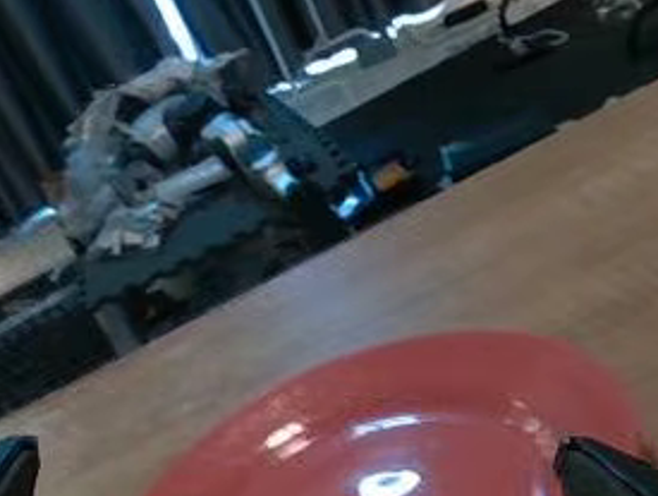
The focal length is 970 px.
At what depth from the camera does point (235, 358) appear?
56.5cm

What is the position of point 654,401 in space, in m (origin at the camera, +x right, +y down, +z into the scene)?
(0.112, 0.054, 0.354)

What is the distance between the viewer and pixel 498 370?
0.384m

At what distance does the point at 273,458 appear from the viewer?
0.404 metres

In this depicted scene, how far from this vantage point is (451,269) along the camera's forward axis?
1.807 ft

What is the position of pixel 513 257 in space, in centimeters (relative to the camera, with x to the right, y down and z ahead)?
(9.3, 0.6, 51.9)

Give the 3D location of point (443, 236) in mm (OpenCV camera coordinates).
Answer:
(67, -7, 602)

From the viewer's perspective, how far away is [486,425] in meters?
0.366

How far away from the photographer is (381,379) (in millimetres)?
412

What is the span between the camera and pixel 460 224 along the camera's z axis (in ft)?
1.988

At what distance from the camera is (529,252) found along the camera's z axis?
20.26 inches

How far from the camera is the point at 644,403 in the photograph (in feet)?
1.166
